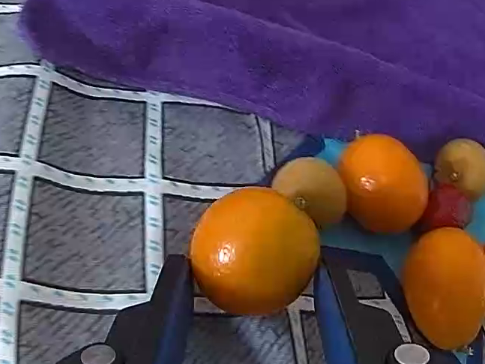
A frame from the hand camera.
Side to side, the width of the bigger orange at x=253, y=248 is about 3.1 centimeters.
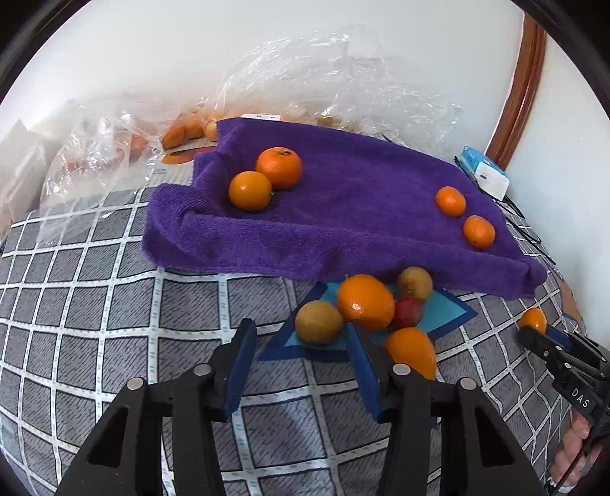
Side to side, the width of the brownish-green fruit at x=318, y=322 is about 2.6 centimeters.
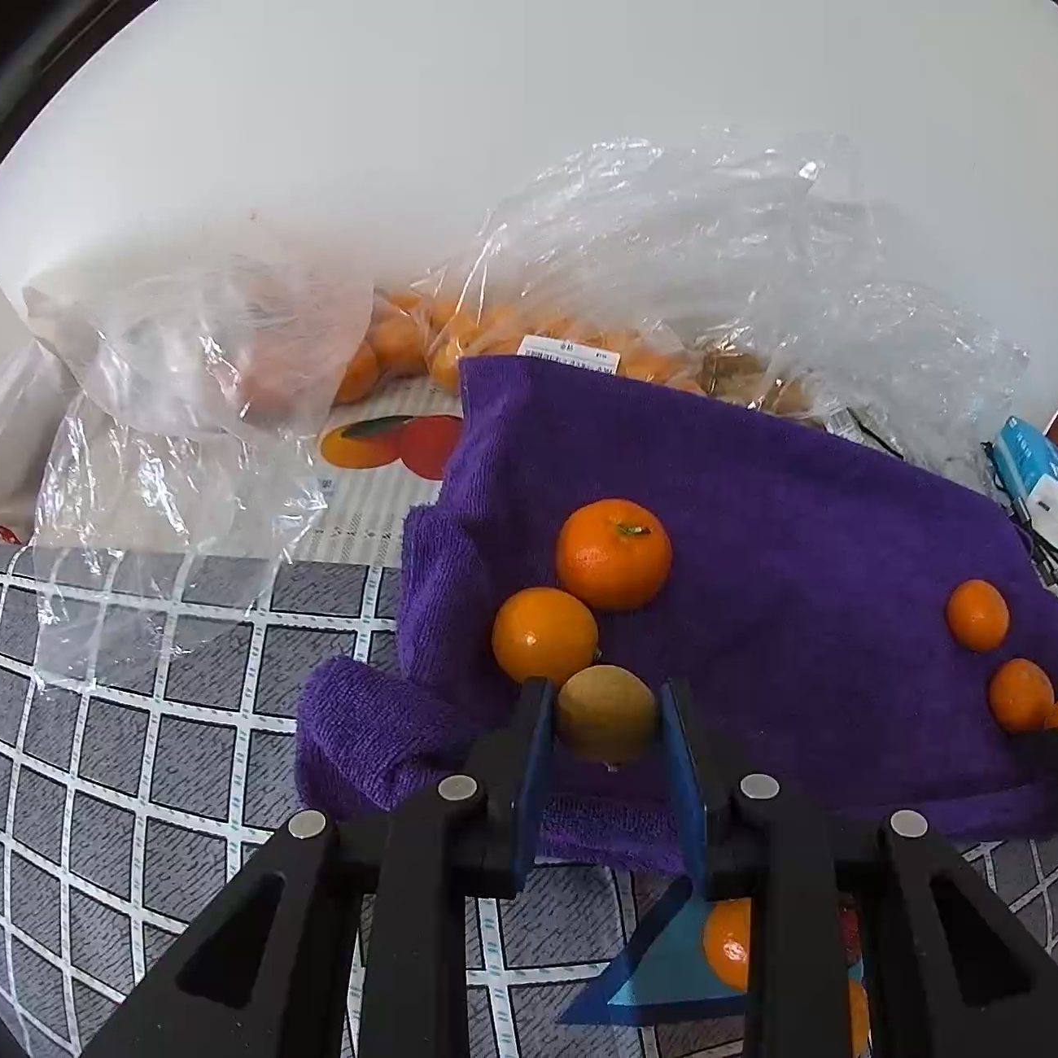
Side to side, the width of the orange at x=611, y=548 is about 4.1 centimeters.
